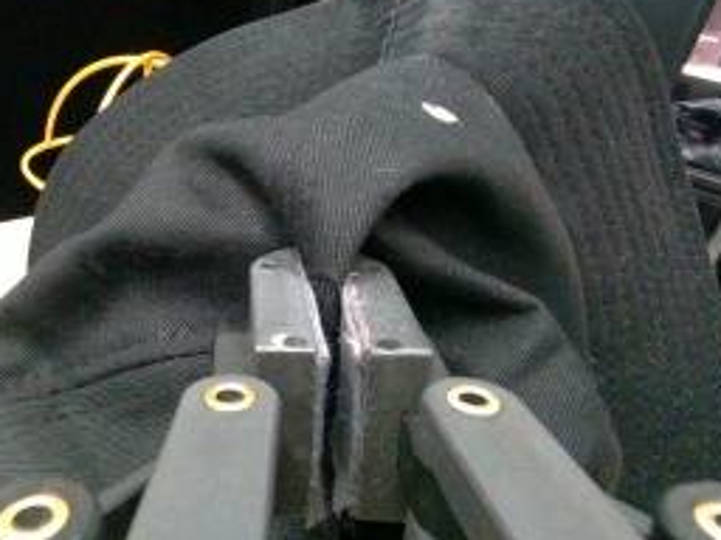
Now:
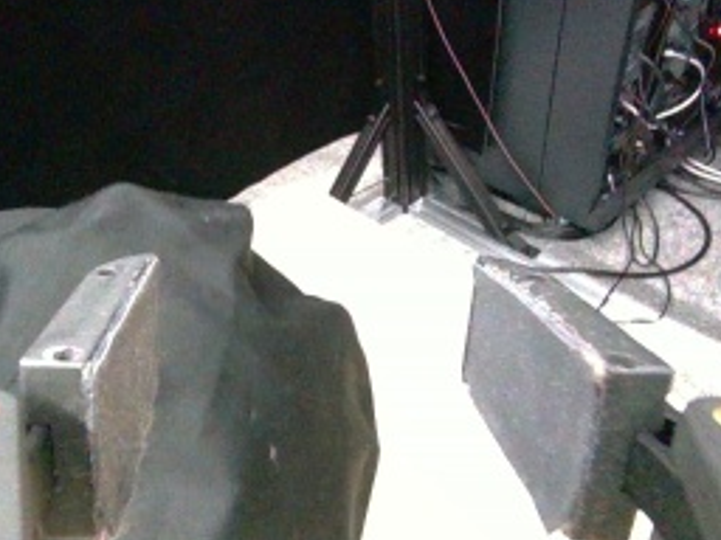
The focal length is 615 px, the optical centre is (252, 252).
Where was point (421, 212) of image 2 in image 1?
hidden
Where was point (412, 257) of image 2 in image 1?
hidden
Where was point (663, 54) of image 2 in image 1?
hidden
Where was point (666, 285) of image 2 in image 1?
hidden
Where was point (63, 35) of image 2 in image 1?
out of view
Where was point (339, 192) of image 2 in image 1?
hidden
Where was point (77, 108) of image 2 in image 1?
out of view
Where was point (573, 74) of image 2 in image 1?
hidden
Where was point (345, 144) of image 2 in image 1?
hidden
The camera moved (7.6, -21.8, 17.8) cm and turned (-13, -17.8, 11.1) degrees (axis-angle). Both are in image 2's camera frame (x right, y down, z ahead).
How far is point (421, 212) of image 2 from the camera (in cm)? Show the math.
In image 1: hidden, so can't triangulate
Depth by eye: about 157.2 cm
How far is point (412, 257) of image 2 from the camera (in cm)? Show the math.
In image 1: hidden, so can't triangulate
Depth by eye: about 52.4 cm
